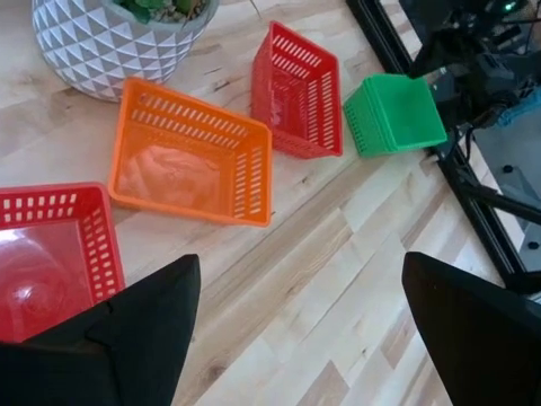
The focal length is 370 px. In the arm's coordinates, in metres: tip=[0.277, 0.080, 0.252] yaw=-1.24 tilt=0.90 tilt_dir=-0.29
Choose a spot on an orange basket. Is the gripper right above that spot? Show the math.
Orange basket: pixel (193, 150)
Spot straight below the gripper: (99, 313)
Offset right in the picture ≈ 0.070 m
Offset up in the picture ≈ 0.175 m
Picture right, in the arm's axes = (cos(yaw), sin(yaw)) = (cos(-1.24), sin(-1.24)) = (0.325, -0.946)
Picture up, in the arm's axes = (-sin(yaw), cos(yaw)) = (0.946, 0.325)
Move = offset right · picture right + offset up · picture up = 0.070 · (0.325, -0.946) + 0.175 · (0.946, 0.325) = (0.188, -0.009) m
Target = tip + move = (0.277, 0.080) + (0.188, -0.009) = (0.465, 0.071) m
Distance to move = √(0.188² + (-0.009)²) = 0.188 m
Lined up (within 0.02 m)? 0.188 ≥ 0.02, so no
